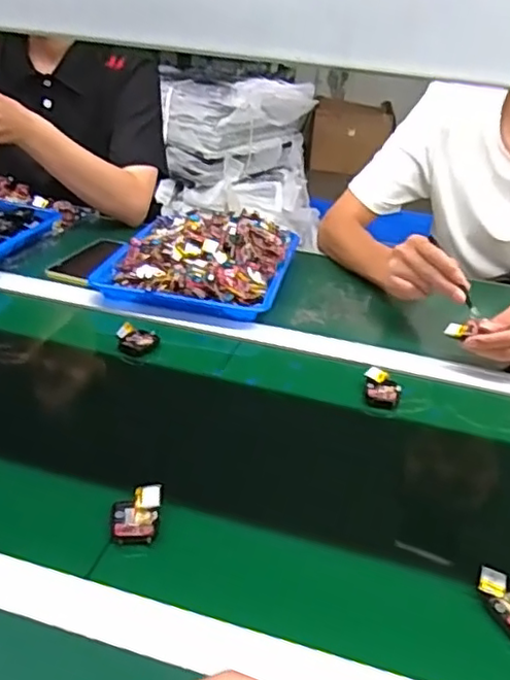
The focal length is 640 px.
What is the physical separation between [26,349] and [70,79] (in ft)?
1.518

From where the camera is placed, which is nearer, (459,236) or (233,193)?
(459,236)

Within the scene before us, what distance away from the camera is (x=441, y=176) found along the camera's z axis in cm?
100.3

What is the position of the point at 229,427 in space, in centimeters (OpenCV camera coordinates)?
(-4.8, 16.3, 117.9)

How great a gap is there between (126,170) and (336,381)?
54.8 centimetres

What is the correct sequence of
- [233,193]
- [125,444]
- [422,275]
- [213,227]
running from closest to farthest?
[422,275], [213,227], [125,444], [233,193]

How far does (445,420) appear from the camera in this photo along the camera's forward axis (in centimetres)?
79.9

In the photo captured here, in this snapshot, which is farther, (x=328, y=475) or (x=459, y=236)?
(x=328, y=475)

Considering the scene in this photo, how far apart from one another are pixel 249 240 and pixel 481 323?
1.121 ft

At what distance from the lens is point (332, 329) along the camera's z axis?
2.738 feet

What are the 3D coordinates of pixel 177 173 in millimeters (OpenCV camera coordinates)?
(-187, -402, 1566)

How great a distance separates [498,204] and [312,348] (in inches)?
15.82

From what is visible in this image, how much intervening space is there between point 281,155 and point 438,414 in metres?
1.083

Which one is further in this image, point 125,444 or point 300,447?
point 125,444

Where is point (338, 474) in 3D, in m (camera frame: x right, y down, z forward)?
(0.150, 0.242, 1.132)

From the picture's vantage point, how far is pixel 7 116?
0.896m

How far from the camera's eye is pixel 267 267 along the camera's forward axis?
88.0 centimetres

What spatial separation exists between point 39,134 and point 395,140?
53.7 cm

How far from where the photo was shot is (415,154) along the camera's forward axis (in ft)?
3.287

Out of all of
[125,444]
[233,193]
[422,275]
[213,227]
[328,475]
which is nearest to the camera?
[422,275]

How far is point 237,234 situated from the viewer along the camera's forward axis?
0.925 m

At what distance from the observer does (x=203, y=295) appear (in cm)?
81.1

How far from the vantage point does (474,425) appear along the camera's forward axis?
0.786m
